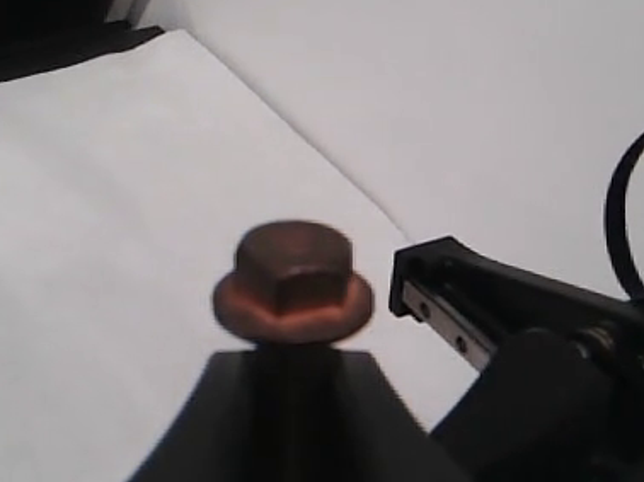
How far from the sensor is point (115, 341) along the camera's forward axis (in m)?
0.552

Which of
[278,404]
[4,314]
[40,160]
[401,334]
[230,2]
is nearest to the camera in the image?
[278,404]

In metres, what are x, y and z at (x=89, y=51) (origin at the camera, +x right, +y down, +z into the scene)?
(-0.215, -0.175, 0.762)

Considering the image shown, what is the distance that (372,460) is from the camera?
0.287ft

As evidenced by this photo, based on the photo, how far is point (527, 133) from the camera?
0.731m

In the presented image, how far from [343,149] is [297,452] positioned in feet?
2.394

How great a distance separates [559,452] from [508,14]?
0.584m

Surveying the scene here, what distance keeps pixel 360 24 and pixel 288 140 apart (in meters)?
0.139

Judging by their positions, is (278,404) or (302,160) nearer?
(278,404)

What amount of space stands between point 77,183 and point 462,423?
0.510 m

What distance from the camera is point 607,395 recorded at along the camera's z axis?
18.2cm

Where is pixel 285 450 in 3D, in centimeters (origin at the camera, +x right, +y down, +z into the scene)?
(-0.5, 2.6, 10.6)

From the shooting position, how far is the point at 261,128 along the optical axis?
0.822 metres

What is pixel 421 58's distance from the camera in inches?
29.49

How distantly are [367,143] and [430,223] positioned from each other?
9.8 cm

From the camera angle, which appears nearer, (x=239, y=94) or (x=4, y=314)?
(x=4, y=314)

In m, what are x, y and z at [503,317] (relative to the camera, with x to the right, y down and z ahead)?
(0.049, 0.020, 0.231)

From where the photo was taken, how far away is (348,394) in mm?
102

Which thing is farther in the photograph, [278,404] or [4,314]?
[4,314]

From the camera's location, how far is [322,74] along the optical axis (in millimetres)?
803

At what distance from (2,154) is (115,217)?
9.4 cm

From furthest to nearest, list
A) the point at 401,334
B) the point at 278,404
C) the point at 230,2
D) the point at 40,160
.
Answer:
the point at 230,2 → the point at 401,334 → the point at 40,160 → the point at 278,404

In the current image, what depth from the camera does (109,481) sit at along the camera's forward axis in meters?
0.485
